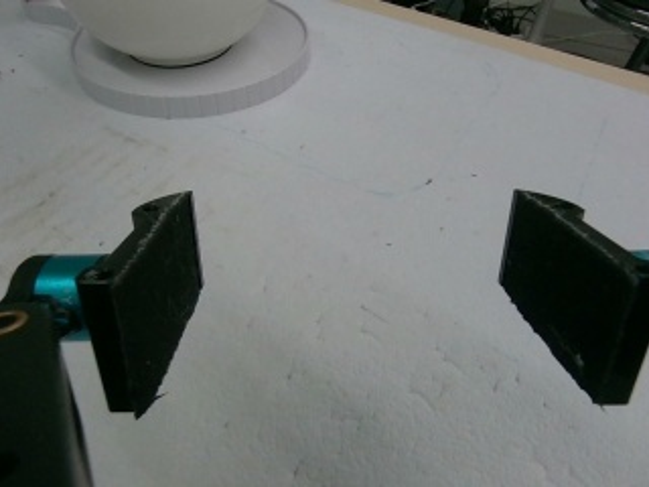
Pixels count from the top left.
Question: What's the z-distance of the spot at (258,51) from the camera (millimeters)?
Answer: approx. 302 millimeters

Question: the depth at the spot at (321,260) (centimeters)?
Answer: approx. 20.2 centimeters

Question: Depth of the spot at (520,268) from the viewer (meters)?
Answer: approx. 0.109 meters

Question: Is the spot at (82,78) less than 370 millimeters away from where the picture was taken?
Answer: yes

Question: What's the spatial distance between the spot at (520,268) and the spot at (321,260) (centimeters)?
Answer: approx. 10.5 centimeters

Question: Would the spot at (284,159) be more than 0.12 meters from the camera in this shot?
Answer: yes

